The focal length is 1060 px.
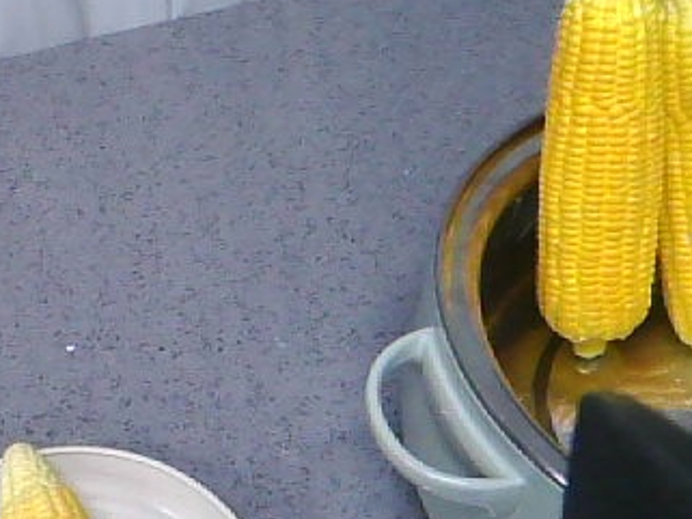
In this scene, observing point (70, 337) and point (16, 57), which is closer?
point (70, 337)

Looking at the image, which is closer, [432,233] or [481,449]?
[481,449]

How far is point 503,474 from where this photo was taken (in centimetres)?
38.8

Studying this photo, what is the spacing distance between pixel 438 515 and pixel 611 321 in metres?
0.110

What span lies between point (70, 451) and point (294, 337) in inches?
5.38

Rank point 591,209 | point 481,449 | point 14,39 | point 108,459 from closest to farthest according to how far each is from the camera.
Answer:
point 481,449 → point 591,209 → point 108,459 → point 14,39

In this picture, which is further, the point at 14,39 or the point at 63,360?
the point at 14,39

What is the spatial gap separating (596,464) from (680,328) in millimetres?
391

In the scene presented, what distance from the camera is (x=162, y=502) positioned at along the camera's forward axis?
18.89 inches

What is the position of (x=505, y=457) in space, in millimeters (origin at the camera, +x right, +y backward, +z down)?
(55, -387, 69)

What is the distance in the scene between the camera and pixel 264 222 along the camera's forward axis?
0.619m

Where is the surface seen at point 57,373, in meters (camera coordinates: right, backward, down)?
(-0.148, -0.543, 0.059)

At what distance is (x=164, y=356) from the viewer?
55.4 cm

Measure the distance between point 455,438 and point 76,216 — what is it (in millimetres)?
302

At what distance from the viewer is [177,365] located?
0.551 metres

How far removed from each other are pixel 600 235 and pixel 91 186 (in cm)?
31.4

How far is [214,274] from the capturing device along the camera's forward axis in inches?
23.29

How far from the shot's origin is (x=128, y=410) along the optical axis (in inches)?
20.92

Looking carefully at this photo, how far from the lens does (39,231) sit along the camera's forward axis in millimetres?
606

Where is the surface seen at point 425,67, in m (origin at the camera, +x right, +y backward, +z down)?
(0.052, -0.713, -0.127)

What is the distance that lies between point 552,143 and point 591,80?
3.2cm

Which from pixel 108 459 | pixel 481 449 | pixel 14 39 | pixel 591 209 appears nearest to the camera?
pixel 481 449

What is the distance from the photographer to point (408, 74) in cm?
70.8
